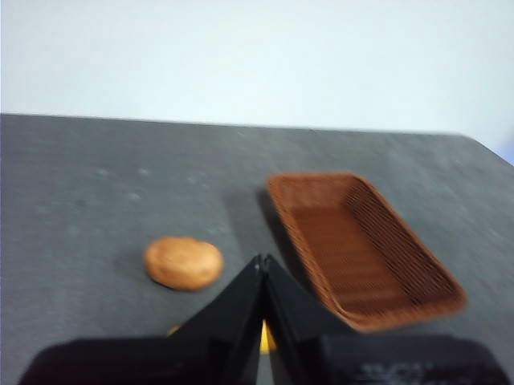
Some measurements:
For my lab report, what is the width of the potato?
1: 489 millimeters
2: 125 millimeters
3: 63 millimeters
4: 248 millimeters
3
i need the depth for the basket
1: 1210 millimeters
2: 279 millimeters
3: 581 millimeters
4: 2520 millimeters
3
